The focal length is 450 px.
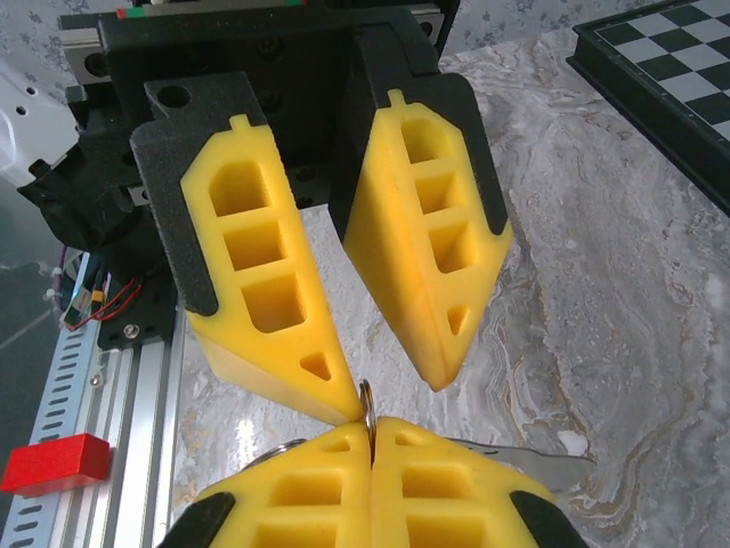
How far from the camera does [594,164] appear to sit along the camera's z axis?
1.497 feet

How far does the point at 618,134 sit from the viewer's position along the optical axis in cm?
47.7

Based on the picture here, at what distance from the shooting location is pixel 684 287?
362 mm

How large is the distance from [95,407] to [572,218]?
1.515 feet

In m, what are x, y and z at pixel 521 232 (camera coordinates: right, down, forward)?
(0.147, -0.040, 0.420)

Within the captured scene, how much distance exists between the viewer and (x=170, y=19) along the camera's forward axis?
0.301ft

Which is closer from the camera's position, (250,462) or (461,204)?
(461,204)

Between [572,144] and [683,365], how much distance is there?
25.9 cm

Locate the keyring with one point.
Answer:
(367, 397)

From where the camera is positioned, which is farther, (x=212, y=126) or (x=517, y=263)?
(x=517, y=263)

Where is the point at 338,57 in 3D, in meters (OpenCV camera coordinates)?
(-0.007, -0.052, 0.106)

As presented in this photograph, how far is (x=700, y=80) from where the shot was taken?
44.7cm

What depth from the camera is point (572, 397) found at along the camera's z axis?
0.33 metres

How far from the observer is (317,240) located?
453 millimetres

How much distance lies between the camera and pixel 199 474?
333mm

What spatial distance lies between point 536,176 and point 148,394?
1.390 feet

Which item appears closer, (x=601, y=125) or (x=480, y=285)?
(x=480, y=285)

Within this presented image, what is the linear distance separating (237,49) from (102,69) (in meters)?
0.03
